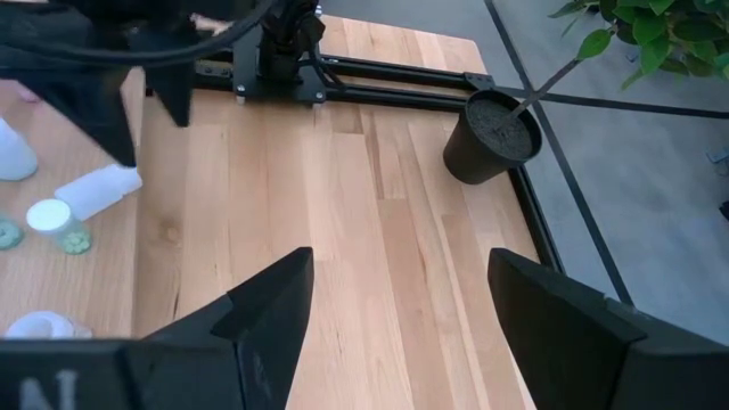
From the fingertips, the distance to the plant pot located at [482, 153] comes to 0.418 m.
From the hand's current position, the bottle located at [49, 216] is to the left.
For the fingertips to be even with the bottle located at [49, 216], the arm must advance 0.158 m.
